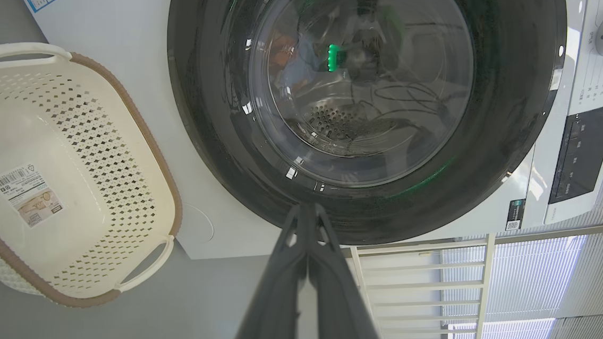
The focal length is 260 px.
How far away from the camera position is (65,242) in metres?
0.39

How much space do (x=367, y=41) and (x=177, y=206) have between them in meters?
0.38

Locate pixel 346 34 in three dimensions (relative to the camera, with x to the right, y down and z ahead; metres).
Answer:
(0.056, -0.172, 0.324)

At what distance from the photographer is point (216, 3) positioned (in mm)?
281

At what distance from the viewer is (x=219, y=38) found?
0.30 m

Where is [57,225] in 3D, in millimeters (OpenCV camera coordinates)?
(-356, 82, 380)

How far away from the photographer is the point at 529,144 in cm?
28.1

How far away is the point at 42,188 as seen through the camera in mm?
369

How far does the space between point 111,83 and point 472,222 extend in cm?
57.1

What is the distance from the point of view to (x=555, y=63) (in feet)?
0.79

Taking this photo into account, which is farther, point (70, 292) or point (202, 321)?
point (202, 321)

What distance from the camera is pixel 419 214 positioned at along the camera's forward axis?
14.15 inches

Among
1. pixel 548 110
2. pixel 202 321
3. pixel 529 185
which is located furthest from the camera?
pixel 202 321

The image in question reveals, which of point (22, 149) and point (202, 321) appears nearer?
point (22, 149)

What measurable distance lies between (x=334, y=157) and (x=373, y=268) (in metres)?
1.31

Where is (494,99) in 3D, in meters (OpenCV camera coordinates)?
(0.217, -0.079, 0.276)

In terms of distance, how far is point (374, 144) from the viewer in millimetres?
384

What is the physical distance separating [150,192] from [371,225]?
1.182 feet

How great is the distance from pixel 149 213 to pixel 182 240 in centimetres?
14.9

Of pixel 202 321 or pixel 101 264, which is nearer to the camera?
pixel 101 264

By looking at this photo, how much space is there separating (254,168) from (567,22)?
0.40 meters

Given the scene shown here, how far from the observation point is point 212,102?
338 millimetres

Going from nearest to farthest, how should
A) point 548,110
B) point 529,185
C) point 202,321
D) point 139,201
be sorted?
point 548,110 → point 529,185 → point 139,201 → point 202,321
